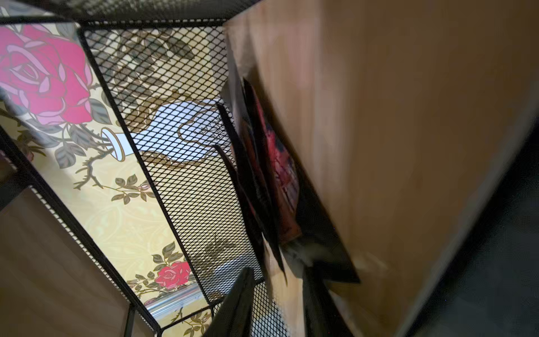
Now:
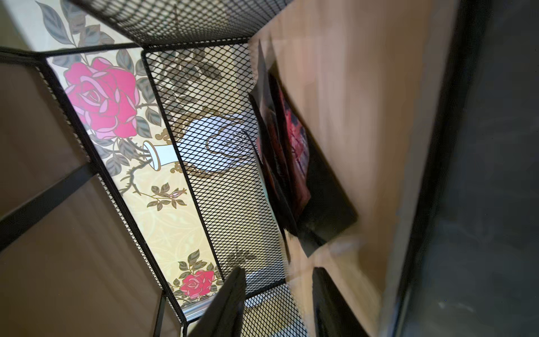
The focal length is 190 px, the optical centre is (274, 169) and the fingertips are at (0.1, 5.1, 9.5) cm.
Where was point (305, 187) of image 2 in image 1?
[293, 221]
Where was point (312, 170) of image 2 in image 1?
[303, 207]
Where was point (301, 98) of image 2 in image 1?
[290, 113]
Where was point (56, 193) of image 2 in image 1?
out of view
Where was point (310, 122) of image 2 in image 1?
[301, 149]
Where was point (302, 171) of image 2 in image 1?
[290, 204]
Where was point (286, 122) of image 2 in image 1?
[268, 143]
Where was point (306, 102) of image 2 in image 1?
[296, 120]
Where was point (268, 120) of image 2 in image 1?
[243, 133]
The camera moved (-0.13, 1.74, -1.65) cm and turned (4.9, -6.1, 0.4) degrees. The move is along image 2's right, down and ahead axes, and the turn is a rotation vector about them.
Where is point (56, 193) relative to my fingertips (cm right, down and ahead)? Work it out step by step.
In image 1: out of view, so can't triangulate
Estimated depth ≈ 11.8 cm
Right of the camera = (x - centre x) × depth / focal length = (56 - 274) × 11.8 / 190 = -13.5 cm
Down from the camera = (y - centre y) × depth / focal length = (193 - 169) × 11.8 / 190 = 1.5 cm
From the fingertips = (right, down, depth) - fingertips = (-13.5, 1.5, 11.8) - (0.1, 5.1, 9.5) = (-13.6, -3.6, 2.3) cm
Between the fingers? no
